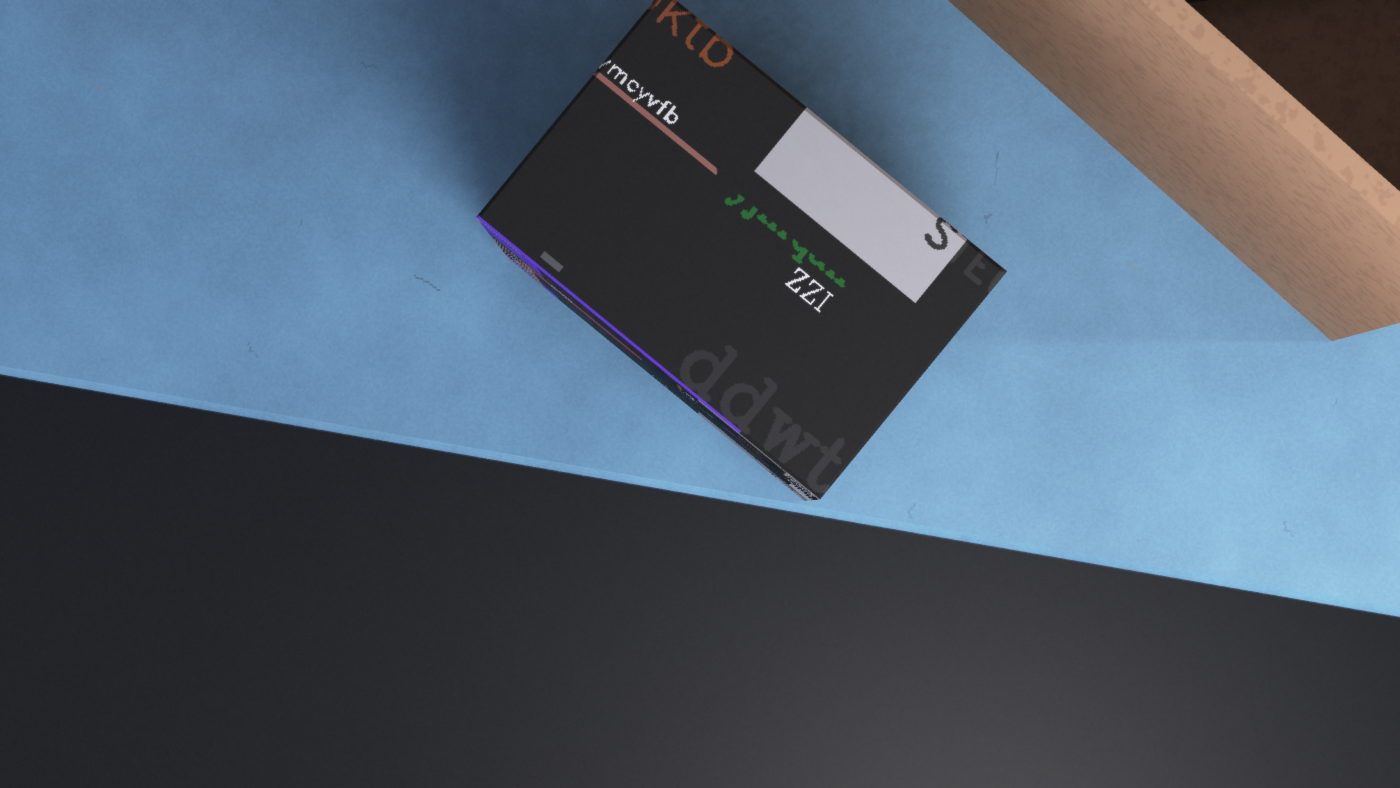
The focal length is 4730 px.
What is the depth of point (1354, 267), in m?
1.02
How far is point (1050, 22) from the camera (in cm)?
105.3
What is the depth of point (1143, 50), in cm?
98.5
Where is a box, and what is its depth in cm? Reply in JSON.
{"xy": [738, 248], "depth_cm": 99.1}
